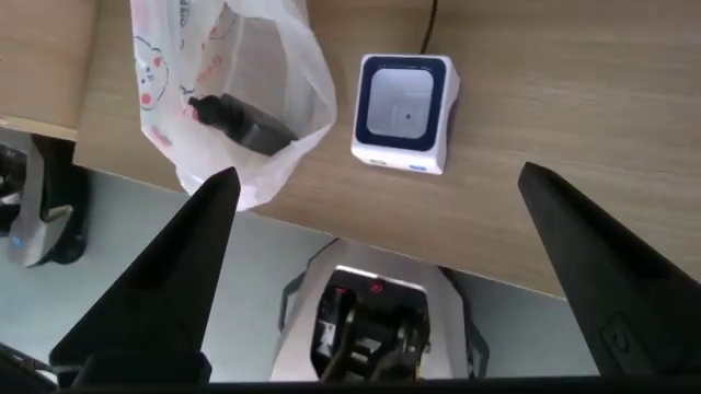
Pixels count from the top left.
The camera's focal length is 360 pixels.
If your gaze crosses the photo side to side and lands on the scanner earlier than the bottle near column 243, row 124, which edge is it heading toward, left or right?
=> Left
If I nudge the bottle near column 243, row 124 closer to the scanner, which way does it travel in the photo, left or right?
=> Right
